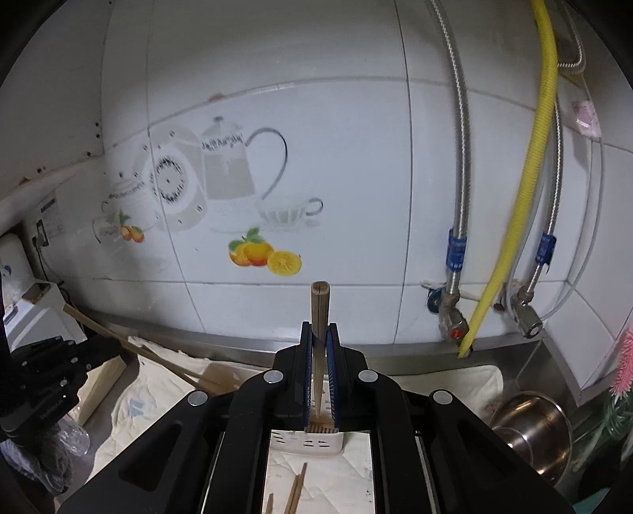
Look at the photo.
1. please estimate depth for pixel (501, 399)
A rough figure will do.
I'd say 0.30 m.
2. Quick one: how much further out is pixel (370, 360) than pixel (419, 71)? A rough figure will do.
0.17 m, approximately.
3. depth of pixel (120, 158)
A rough figure will do.
Maybe 0.26 m.
4. Judging from the image, how far is pixel (442, 229) from pixel (370, 360)? A rough figure will do.
Somewhere around 0.22 m.
5. checking depth order, pixel (442, 229) or pixel (137, 259) nearer the camera?
I'd say pixel (442, 229).
